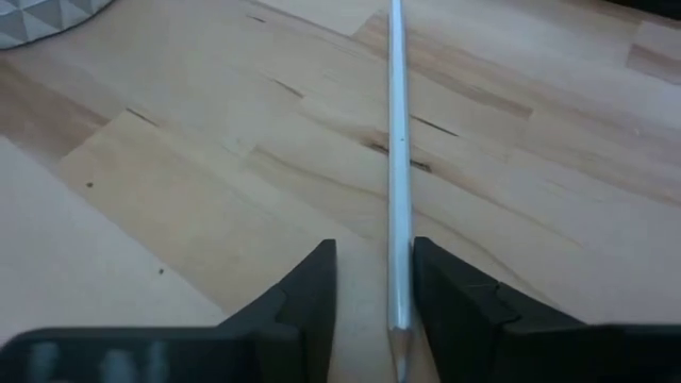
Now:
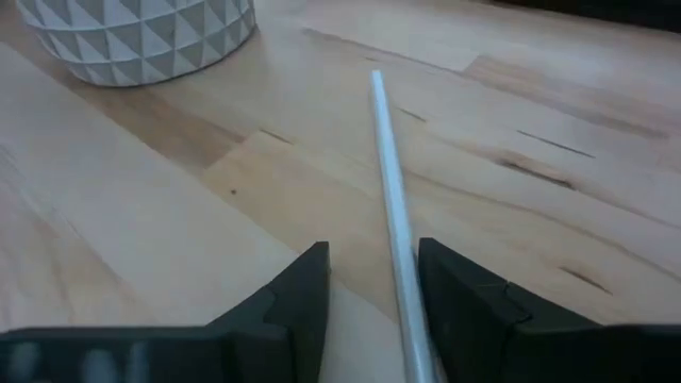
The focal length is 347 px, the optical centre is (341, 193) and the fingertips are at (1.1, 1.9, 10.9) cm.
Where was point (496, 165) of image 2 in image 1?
[362, 147]
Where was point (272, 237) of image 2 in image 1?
[129, 238]
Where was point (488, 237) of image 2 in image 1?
[338, 225]
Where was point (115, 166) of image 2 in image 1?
out of view
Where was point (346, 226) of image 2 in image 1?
[206, 222]
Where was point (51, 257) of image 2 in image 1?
out of view
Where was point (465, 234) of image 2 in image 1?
[316, 226]
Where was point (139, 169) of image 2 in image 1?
out of view
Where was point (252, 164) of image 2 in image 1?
[114, 151]
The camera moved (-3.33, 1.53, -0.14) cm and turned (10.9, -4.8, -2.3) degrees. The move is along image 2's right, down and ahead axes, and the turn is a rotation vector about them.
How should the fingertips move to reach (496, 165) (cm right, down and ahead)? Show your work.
In image 1: (362, 147)
Lens distortion: small
Without the rotation = (362, 147) rotated by (-10.9, 4.8, 2.3) degrees = (392, 215)
Shift in x = 392 − 496 = -104 px
Pixels from centre = 392 − 341 = 51 px
Depth = (focal length × move right − pixels from centre × move ahead) / shift = (347 × (-3.33) − 51 × (-0.14)) / (-104) = (-1155.51 − (-7.14)) / (-104) = -1148.37 / (-104) = 11.0 cm
Right of the camera = (x − centre x) × depth / focal length = (496 − 341) × 11.0 / 347 = 4.9 cm
Down from the camera = (y − centre y) × depth / focal length = (165 − 193) × 11.0 / 347 = -0.9 cm
Offset = (right, down, depth) − fingertips = (4.9, -0.9, 11.0) − (1.1, 1.9, 10.9) = (3.8, -2.8, 0.1) cm
Between the fingers? no
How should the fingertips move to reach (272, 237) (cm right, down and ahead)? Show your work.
In image 1: (129, 238)
Lens distortion: small
Without the rotation = (129, 238) rotated by (-10.9, 4.8, 2.3) degrees = (157, 296)
Shift in x = 157 − 272 = -115 px
Pixels from centre = 157 − 341 = -184 px
Depth = (focal length × move right − pixels from centre × move ahead) / shift = (347 × (-3.33) − (-184) × (-0.14)) / (-115) = (-1155.51 − 25.76) / (-115) = -1181.27 / (-115) = 10.3 cm
Right of the camera = (x − centre x) × depth / focal length = (272 − 341) × 10.3 / 347 = -2.0 cm
Down from the camera = (y − centre y) × depth / focal length = (237 − 193) × 10.3 / 347 = 1.3 cm
Offset = (right, down, depth) − fingertips = (-2.0, 1.3, 10.3) − (1.1, 1.9, 10.9) = (-3.1, -0.6, -0.6) cm
Between the fingers? maybe
